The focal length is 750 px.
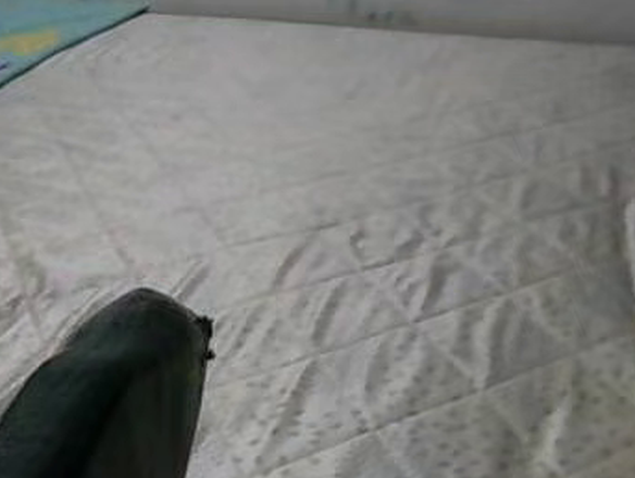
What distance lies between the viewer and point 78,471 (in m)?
0.066

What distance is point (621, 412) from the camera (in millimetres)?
558

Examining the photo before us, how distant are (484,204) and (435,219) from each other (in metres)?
0.063

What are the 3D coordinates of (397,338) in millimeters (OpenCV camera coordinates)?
(70, 86, 649)

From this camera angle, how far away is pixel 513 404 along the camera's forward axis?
57.3 centimetres

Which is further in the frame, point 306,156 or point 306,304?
point 306,156

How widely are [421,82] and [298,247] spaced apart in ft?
1.546

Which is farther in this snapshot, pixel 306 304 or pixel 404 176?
pixel 404 176

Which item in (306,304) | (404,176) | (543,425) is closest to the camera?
(543,425)

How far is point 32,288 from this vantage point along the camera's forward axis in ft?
2.472

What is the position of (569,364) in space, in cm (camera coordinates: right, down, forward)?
(20.9, 10.4, 60.8)

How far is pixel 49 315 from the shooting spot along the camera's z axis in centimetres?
71.2

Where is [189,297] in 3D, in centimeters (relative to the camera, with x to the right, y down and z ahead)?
(-11.7, 5.6, 71.9)

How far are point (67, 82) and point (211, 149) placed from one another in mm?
361

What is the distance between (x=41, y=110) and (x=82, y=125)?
9.4 centimetres

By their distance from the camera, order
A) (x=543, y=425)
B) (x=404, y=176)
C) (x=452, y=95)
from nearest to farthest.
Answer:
(x=543, y=425) → (x=404, y=176) → (x=452, y=95)

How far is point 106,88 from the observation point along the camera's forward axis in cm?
119.4

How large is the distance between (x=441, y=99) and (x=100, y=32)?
2.188ft

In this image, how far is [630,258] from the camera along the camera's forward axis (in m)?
0.730

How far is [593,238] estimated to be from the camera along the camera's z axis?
76.3 cm

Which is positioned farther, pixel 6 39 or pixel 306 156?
pixel 6 39

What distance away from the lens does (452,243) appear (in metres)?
0.771

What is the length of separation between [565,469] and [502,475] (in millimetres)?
46
